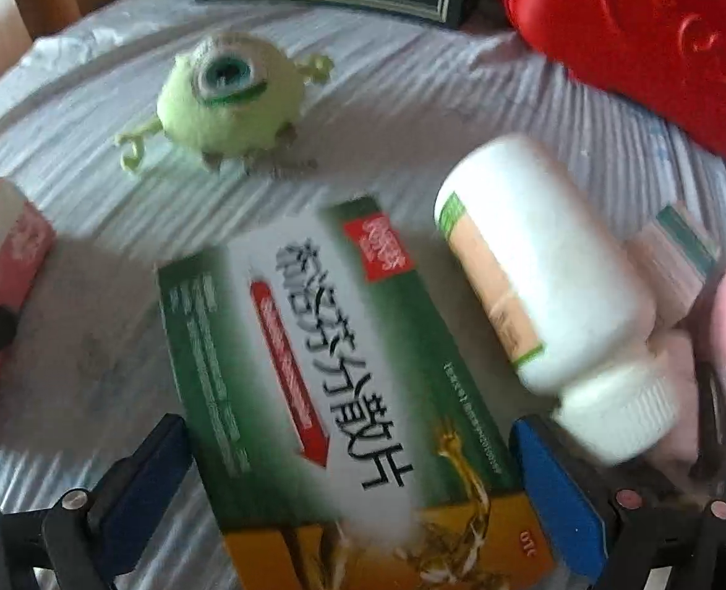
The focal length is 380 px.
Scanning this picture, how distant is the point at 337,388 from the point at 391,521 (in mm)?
41

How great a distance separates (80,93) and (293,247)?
275 mm

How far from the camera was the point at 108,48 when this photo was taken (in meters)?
0.25

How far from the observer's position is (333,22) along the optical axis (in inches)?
9.95

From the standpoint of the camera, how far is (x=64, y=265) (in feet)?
0.47

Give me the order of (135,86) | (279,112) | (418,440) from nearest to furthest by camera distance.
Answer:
(418,440) < (279,112) < (135,86)

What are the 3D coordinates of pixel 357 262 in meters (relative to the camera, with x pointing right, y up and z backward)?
(-0.002, 0.011, -0.125)

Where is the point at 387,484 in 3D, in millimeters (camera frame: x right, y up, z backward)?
(7, -51, -94)

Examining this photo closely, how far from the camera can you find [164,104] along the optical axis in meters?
0.14

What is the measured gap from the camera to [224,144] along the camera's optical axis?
0.470 feet

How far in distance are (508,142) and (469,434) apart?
0.09 metres

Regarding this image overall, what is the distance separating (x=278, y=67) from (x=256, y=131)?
1.22 inches

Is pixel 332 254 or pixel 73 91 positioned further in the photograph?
pixel 73 91

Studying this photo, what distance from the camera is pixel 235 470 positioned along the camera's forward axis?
9.3 cm

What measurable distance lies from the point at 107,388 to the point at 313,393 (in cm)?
8.6

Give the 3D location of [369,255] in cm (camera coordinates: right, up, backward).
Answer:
(0.2, 1.3, -12.6)

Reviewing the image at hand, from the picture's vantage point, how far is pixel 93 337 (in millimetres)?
129

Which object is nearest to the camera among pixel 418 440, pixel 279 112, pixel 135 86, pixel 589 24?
pixel 418 440

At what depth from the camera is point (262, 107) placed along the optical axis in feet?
0.46

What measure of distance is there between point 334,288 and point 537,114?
18.4 centimetres

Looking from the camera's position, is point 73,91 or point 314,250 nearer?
point 314,250

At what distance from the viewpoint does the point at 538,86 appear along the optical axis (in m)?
0.22

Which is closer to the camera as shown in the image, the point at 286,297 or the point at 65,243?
the point at 286,297
